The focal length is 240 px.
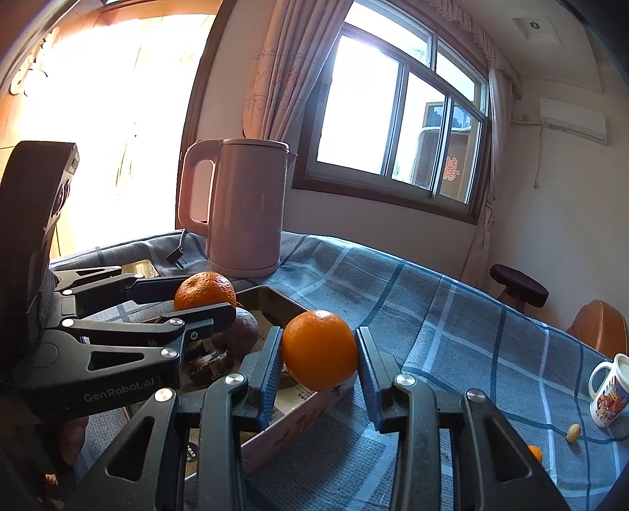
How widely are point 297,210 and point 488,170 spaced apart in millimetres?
1898

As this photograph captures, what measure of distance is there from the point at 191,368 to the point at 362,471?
0.16 m

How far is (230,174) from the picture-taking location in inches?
13.55

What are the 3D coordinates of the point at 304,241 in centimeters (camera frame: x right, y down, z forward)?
(-2.7, -6.1, 49.7)

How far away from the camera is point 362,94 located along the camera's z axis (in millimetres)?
1121

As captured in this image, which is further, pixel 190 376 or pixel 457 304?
pixel 457 304

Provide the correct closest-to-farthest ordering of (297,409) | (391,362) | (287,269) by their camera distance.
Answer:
(391,362), (297,409), (287,269)

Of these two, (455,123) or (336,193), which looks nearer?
(336,193)

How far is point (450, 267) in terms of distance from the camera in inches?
79.33

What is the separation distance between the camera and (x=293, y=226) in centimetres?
121.7

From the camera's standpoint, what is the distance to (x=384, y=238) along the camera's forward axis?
59.73 inches

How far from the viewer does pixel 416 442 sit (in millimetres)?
47

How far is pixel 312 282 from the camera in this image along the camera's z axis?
40.4cm

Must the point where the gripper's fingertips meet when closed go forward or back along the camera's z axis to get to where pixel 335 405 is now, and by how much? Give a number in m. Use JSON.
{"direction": "forward", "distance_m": 0.067}

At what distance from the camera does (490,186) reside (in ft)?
5.69

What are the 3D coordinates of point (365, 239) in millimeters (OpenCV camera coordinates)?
(292, -191, 1454)

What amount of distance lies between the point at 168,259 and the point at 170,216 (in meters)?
0.80

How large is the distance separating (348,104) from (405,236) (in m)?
0.95

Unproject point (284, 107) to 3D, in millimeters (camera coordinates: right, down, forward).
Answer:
(-139, -680, 832)

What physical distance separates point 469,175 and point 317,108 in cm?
163.0

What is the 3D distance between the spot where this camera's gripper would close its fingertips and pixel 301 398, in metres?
0.10

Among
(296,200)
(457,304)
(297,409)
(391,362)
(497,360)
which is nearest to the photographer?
(391,362)

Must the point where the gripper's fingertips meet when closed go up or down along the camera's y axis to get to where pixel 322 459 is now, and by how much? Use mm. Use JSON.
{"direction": "down", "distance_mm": 107}

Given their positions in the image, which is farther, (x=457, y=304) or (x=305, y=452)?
(x=457, y=304)

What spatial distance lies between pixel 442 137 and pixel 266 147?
174.4 centimetres

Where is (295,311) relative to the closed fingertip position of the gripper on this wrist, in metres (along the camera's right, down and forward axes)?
(-0.026, 0.009, 0.135)

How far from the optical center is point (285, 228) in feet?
3.95
